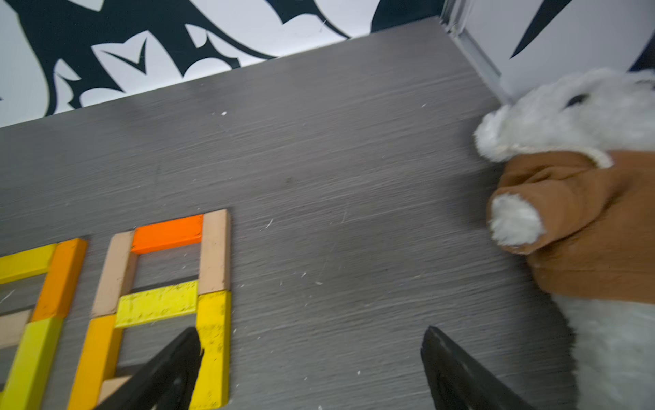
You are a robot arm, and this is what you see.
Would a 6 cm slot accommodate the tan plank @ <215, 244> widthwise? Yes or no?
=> Yes.
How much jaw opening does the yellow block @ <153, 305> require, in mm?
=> 32 mm.
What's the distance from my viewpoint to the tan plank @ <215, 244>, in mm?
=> 266 mm.
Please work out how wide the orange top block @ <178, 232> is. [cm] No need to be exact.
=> 3 cm.
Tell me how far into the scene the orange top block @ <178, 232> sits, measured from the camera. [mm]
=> 280 mm.
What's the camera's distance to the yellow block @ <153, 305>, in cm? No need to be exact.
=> 25 cm.
